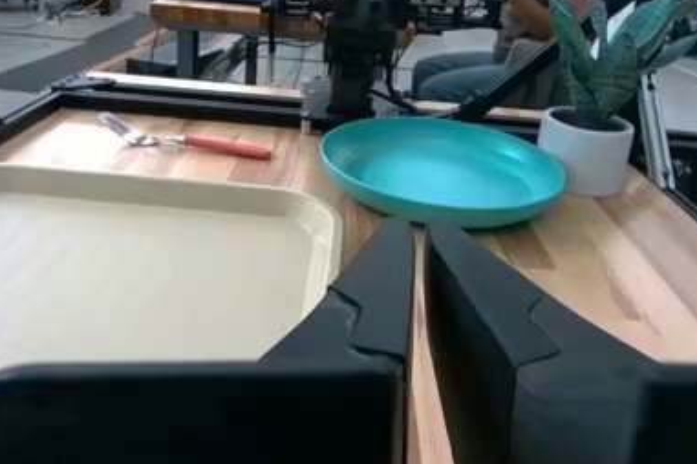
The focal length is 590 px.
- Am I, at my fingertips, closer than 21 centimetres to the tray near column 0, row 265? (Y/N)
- N.
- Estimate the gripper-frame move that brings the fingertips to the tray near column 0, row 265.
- Left 27.4 centimetres, down 16.3 centimetres, forward 25.9 centimetres.
